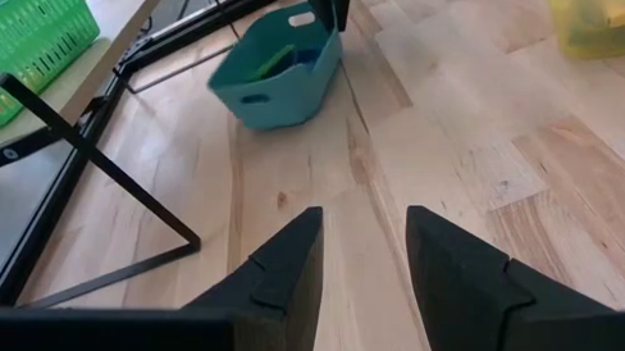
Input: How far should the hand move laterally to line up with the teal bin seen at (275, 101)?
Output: About 59 millimetres to the left, I think.
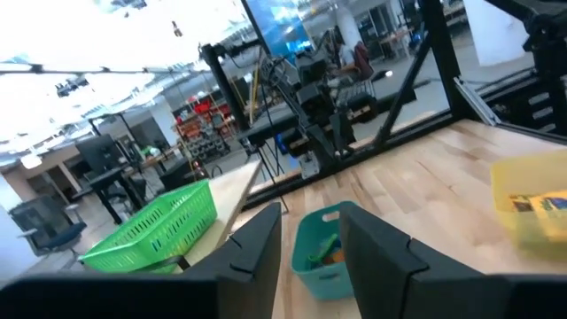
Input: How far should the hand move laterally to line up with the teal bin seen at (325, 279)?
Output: About 39 millimetres to the right, I think.
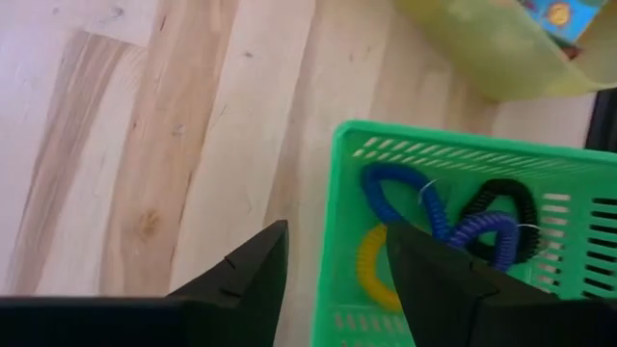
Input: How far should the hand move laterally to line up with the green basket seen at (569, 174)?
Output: About 128 millimetres to the right, I think.
